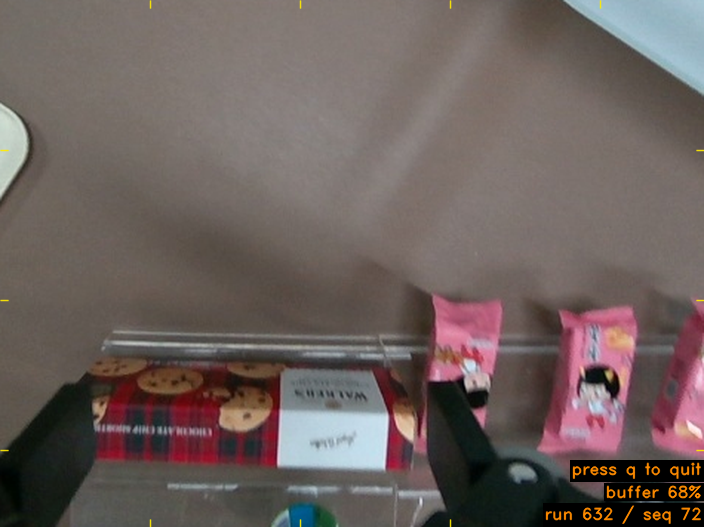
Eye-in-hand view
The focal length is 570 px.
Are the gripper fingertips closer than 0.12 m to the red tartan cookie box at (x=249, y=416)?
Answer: no
